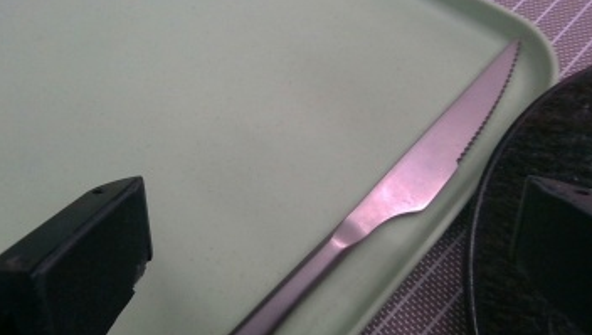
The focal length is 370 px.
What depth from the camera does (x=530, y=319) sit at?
0.390 ft

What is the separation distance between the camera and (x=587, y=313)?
7.0 centimetres

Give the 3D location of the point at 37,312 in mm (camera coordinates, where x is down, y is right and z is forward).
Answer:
(22, -40, 56)

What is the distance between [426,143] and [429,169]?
0.01m

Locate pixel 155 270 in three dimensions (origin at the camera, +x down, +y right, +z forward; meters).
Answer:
(0.044, -0.060, 0.157)

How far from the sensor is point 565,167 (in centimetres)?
13.7

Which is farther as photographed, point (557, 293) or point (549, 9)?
point (549, 9)

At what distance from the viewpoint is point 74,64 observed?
0.680 feet

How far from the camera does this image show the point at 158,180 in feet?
0.57

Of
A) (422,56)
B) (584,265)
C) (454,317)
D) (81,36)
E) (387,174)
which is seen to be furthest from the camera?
(81,36)

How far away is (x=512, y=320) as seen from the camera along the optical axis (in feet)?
0.39

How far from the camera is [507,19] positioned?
172mm

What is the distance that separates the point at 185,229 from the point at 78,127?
86 mm

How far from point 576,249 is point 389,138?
102mm

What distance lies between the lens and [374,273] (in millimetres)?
146

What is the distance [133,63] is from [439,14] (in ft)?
0.55

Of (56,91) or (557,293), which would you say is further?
(56,91)

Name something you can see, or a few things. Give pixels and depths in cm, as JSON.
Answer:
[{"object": "knife", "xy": [411, 177], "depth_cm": 15.8}]
